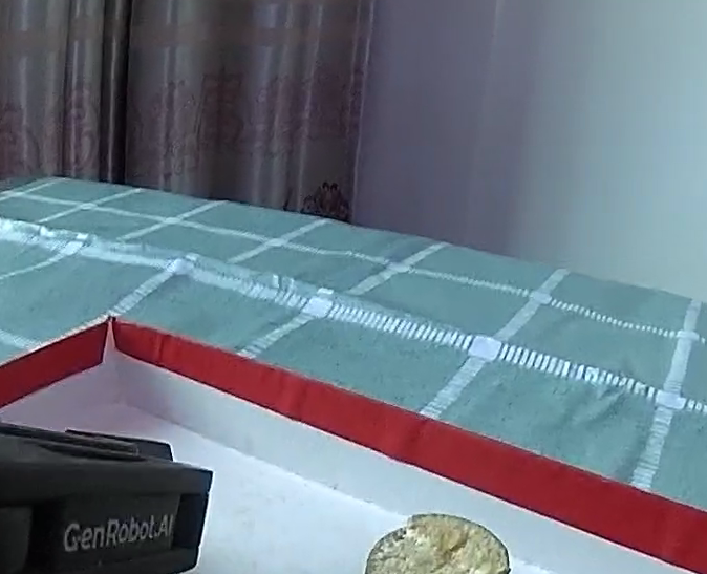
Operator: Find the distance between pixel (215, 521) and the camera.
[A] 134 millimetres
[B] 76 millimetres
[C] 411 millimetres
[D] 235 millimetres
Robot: [D] 235 millimetres
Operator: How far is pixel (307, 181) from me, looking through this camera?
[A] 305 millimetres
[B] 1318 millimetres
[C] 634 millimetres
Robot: [B] 1318 millimetres
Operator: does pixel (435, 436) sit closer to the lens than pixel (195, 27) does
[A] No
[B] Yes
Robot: [B] Yes
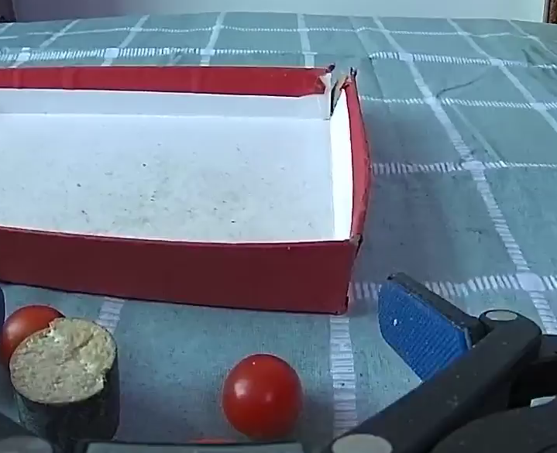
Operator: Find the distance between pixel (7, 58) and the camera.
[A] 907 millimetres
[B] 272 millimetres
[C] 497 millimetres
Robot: [C] 497 millimetres
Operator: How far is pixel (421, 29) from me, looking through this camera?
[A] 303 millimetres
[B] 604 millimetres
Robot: [B] 604 millimetres
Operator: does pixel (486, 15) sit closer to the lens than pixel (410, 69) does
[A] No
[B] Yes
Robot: [A] No
